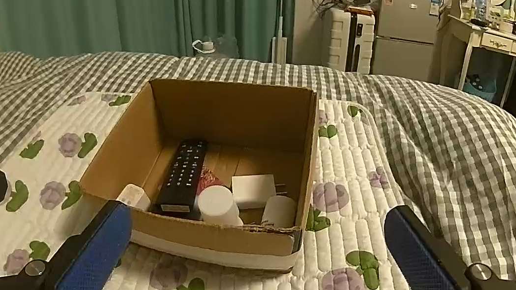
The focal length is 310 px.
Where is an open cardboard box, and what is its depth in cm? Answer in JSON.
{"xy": [117, 140], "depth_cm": 32.0}
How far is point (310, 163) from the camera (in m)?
0.272
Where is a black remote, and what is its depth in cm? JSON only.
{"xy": [184, 172], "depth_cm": 34.4}
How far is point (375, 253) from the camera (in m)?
0.279
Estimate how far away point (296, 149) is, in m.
0.414
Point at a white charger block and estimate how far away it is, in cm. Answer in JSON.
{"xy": [255, 190], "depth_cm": 35.4}
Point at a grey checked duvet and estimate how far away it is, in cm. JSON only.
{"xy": [456, 130], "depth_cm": 35.1}
